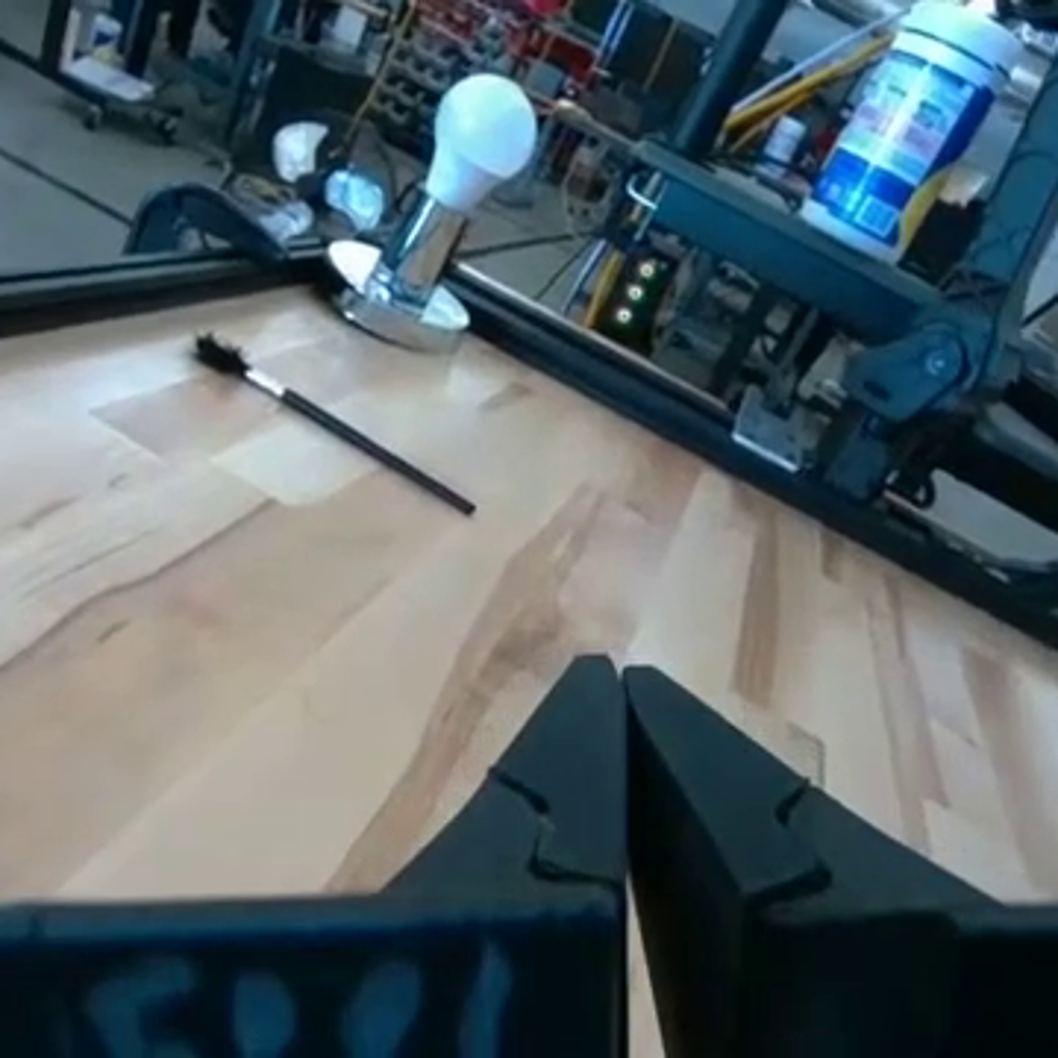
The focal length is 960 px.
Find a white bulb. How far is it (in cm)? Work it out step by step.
Pixel: (486, 116)
Edges: (472, 206), (495, 73)
Span in the image = sqrt((495 - 472)**2 + (206 - 73)**2) = 135 px
Real span ~ 7.3 cm
Distance from the camera = focal length * real span / span in the image = 960 * 7.3 / 135 = 51.9 cm
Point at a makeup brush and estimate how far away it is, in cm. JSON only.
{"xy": [218, 354], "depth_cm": 43.1}
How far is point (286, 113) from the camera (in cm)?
361.8
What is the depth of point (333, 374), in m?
0.48
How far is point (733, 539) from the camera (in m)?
0.54
